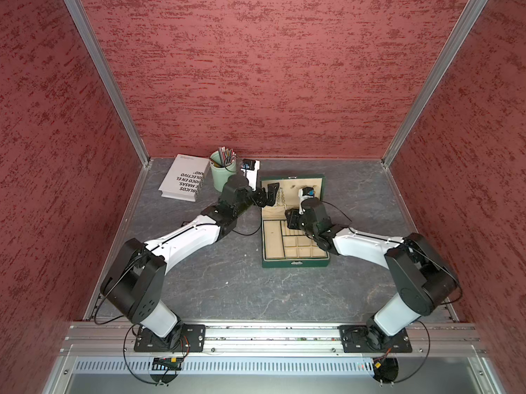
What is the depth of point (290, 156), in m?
1.264
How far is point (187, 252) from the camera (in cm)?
54.1
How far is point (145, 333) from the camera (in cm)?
75.8
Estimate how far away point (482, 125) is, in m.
0.757
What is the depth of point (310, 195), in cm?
83.4
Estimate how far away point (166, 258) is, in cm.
47.2
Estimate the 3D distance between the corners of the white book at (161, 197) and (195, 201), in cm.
15.7
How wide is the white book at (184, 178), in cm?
16.4
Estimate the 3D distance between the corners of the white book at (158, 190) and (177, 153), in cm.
20.6
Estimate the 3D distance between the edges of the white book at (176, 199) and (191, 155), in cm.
22.6
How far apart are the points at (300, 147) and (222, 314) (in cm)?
78.7
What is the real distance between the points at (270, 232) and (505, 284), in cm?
67.3
